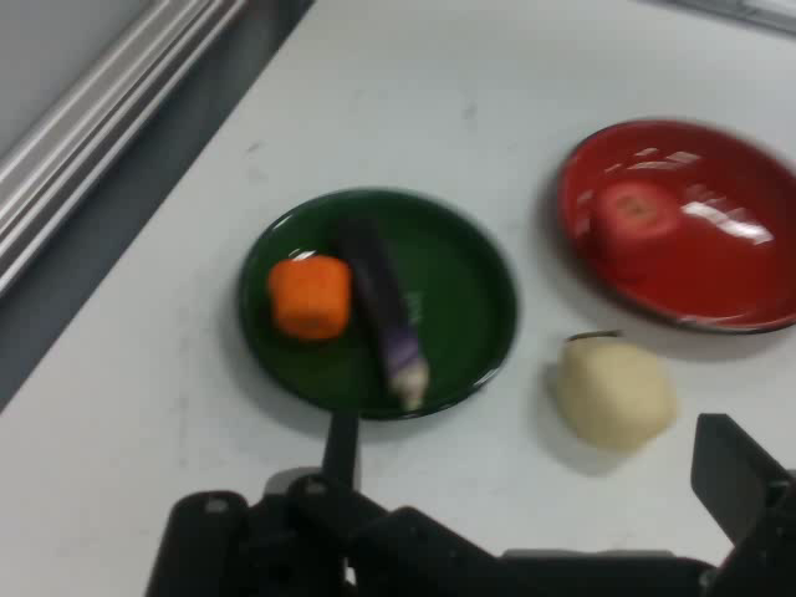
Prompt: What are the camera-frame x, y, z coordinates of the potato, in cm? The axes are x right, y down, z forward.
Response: (14.9, 6.6, 51.7)

